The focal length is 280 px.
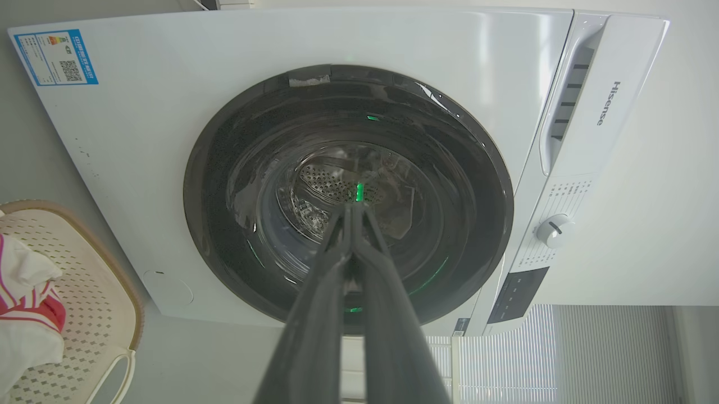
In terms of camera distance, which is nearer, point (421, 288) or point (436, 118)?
point (436, 118)

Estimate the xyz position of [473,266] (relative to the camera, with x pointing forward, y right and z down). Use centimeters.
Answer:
(45.4, 19.0, 12.2)

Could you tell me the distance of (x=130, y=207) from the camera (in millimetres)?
473

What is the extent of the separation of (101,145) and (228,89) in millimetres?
252

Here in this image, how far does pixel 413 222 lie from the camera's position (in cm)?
47.2

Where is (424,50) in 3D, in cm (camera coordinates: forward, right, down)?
(32.2, 7.7, -16.8)

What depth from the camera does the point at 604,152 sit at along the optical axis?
403 mm

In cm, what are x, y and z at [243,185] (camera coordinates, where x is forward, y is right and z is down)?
(41.6, -17.4, -1.1)

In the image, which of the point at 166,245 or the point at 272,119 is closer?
the point at 272,119

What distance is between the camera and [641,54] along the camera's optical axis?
0.33m

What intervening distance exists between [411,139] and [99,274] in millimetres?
485

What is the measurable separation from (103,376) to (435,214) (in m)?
0.57

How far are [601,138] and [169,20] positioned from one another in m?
0.61

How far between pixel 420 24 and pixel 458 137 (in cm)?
13.9

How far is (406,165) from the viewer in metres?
0.40

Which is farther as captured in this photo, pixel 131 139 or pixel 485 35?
pixel 131 139

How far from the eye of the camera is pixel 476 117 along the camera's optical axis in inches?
14.30

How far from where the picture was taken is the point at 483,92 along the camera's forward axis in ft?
1.13

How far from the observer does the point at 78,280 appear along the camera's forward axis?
1.265 feet

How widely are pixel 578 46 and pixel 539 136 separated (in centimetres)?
11.7

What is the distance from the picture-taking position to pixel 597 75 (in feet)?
1.12
